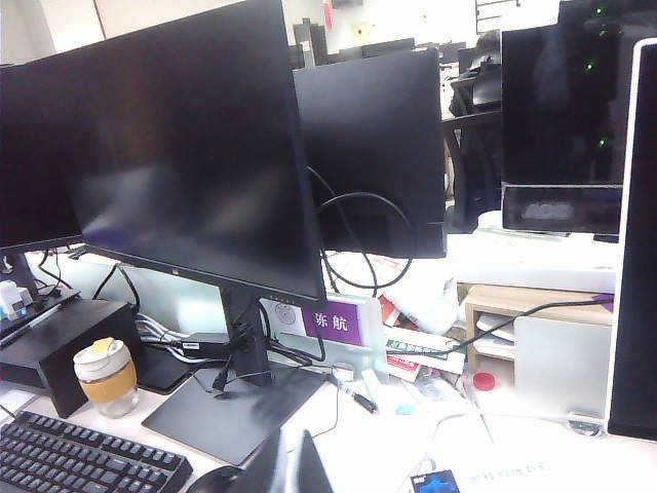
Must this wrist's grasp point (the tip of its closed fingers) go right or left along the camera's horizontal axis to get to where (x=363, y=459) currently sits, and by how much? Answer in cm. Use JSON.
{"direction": "right", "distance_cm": 4.6}

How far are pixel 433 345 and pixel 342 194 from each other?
0.976ft

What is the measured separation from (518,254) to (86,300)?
34.93 inches

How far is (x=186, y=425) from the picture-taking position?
2.491ft

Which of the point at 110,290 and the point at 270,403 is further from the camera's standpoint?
the point at 110,290

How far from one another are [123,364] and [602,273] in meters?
0.787

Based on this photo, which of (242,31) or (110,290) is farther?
(110,290)

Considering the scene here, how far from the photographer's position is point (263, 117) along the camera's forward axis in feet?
1.586

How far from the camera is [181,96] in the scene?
0.548m

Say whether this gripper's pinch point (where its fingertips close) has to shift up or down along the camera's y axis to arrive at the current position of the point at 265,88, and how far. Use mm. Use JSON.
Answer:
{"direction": "up", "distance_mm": 197}

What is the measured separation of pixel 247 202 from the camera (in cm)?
54.6

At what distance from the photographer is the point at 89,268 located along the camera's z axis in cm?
108.9

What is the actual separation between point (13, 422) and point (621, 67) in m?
1.074

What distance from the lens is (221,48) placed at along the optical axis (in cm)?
48.4

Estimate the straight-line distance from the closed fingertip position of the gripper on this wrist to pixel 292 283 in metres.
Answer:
0.456

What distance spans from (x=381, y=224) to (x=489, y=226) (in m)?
0.283

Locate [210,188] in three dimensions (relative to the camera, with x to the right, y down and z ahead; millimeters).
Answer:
(-157, -74, 579)

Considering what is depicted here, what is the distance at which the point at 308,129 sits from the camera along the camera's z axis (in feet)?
2.549

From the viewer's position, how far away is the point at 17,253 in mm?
897

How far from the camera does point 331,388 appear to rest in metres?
0.807

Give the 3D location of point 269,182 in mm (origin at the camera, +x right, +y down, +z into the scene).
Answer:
(-75, -72, 512)

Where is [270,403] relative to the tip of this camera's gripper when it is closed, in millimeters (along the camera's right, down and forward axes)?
(-102, 221, 683)

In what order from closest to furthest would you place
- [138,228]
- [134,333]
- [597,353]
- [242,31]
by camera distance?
[242,31] < [597,353] < [138,228] < [134,333]

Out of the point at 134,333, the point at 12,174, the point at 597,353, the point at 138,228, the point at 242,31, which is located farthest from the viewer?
the point at 134,333

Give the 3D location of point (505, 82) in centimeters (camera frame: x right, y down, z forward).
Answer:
(24.9, -24.4, 69.3)

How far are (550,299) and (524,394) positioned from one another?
152 mm

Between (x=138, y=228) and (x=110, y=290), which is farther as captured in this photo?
(x=110, y=290)
